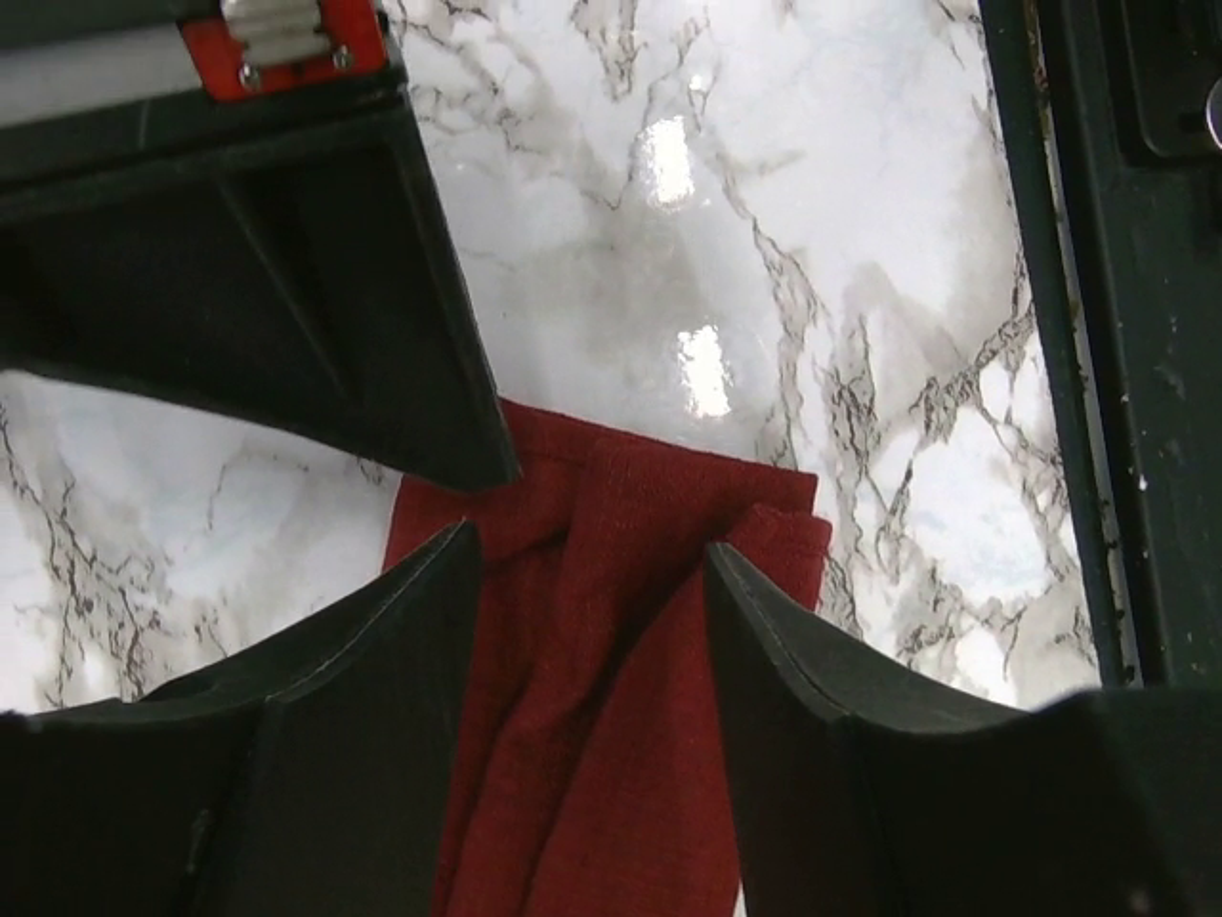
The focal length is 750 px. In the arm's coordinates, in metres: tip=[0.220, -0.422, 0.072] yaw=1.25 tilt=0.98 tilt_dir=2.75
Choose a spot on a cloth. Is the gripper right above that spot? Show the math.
Cloth: at (587, 810)
Going straight down, the gripper lands at: (578, 559)
Error right in the image ≈ 0.002 m
Error up in the image ≈ -0.060 m
Image right, in the arm's axes = (cos(yaw), sin(yaw)) = (cos(1.25), sin(1.25)) = (0.315, 0.949)
Image up, in the arm's axes = (-sin(yaw), cos(yaw)) = (-0.949, 0.315)
Move = error right × image right + error up × image up = 0.002 × (0.315, 0.949) + (-0.060) × (-0.949, 0.315) = (0.058, -0.017) m
Target = tip + move = (0.220, -0.422) + (0.058, -0.017) = (0.278, -0.439) m
Length of the move = √(0.058² + (-0.017)²) = 0.060 m
Lined up (within 0.02 m)? 0.060 ≥ 0.02, so no
